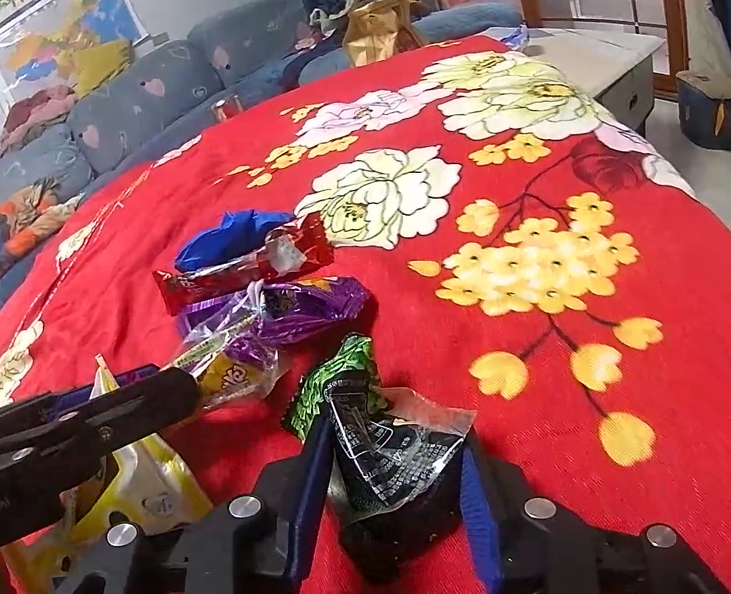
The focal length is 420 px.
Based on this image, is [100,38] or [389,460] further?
[100,38]

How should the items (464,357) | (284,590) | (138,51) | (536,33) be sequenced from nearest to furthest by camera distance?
1. (284,590)
2. (464,357)
3. (536,33)
4. (138,51)

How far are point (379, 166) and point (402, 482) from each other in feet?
0.72

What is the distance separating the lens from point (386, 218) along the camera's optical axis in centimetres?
23.1

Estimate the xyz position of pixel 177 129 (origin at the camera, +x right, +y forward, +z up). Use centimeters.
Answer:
(-95.8, 184.2, 86.0)

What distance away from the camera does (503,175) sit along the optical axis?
0.689 ft

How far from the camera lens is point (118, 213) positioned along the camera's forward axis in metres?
0.49

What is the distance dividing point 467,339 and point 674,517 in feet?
0.31

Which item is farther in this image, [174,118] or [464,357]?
[174,118]

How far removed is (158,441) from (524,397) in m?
0.13

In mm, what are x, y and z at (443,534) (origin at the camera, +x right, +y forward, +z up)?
(21, 99, -65)

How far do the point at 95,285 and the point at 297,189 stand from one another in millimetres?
219

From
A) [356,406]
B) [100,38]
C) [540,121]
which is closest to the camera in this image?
[356,406]

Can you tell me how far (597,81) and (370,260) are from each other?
2.719 feet

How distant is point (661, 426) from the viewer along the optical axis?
95 millimetres

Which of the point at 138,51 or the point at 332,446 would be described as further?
the point at 138,51

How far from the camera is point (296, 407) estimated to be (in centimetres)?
13.8

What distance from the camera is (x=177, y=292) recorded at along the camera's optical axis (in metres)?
0.22

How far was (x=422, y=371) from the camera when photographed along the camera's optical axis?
14.5 centimetres

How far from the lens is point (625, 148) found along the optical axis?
0.20 metres

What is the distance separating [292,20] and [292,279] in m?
2.98

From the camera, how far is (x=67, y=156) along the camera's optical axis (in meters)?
1.83

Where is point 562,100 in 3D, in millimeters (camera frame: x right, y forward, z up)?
(141, 256, 147)
